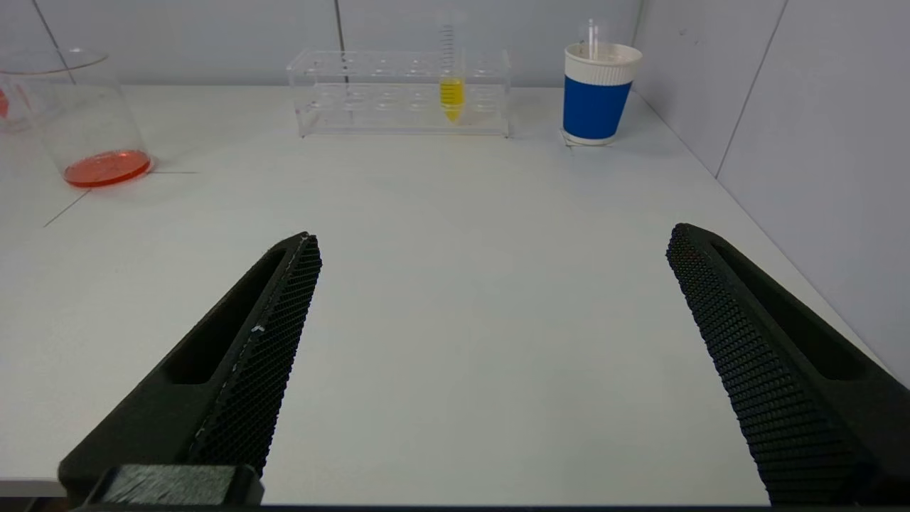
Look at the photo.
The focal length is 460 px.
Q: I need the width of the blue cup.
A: 0.064 m
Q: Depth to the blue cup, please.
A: 0.455 m
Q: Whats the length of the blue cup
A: 0.105 m
